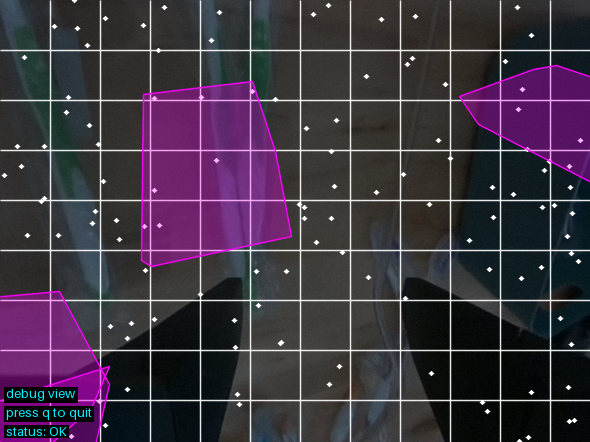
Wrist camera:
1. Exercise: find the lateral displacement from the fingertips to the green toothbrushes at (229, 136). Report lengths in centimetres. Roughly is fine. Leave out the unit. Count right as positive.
-4
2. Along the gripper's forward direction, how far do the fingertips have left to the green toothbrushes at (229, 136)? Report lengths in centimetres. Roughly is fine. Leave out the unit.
10
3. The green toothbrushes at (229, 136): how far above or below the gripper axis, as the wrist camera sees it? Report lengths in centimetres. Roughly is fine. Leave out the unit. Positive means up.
3
